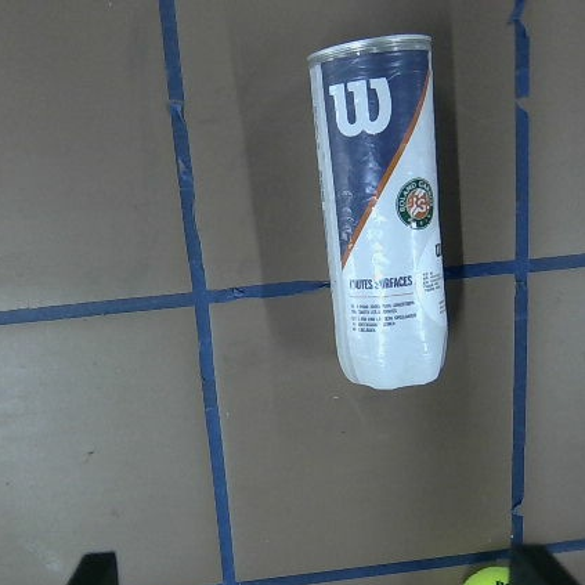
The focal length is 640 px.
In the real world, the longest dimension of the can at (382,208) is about 21.2 cm.
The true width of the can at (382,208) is 7.0 cm.
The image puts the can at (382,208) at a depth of 38.5 cm.
